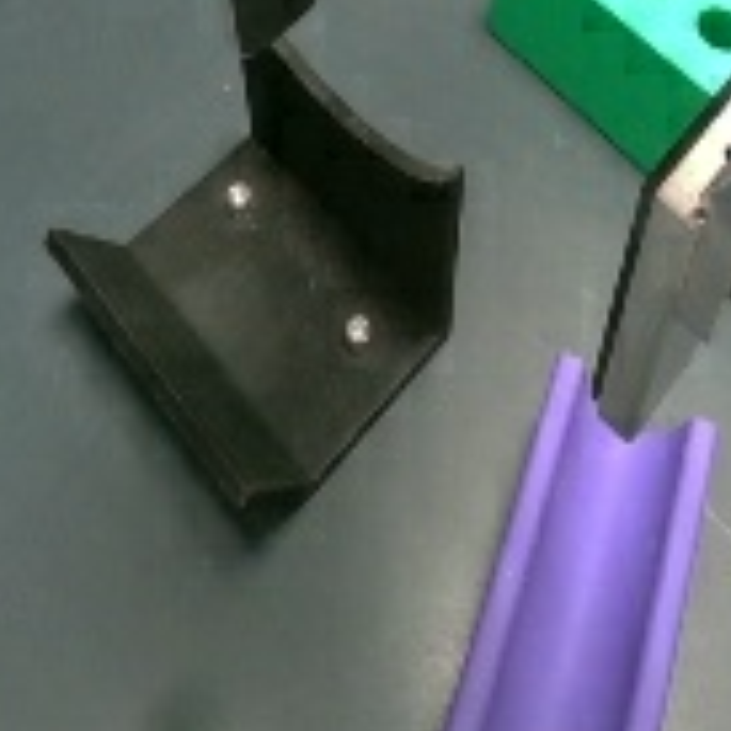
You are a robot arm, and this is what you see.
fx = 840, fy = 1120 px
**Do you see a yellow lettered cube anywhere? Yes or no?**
No

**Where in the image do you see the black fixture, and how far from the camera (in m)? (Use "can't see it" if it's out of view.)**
(264,317), 0.34 m

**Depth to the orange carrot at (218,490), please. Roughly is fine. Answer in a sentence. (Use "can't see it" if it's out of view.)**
can't see it

